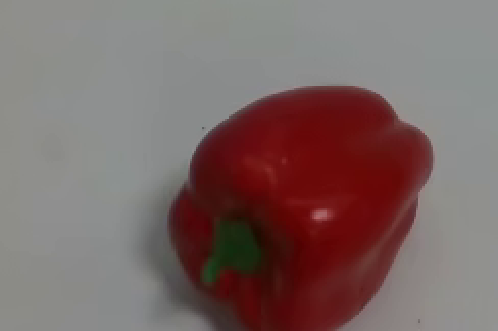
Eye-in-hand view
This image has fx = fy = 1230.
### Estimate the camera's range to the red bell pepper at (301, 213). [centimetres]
The camera is 37.1 cm from the red bell pepper at (301, 213).

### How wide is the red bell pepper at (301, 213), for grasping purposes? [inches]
Looks like 3.0 in.

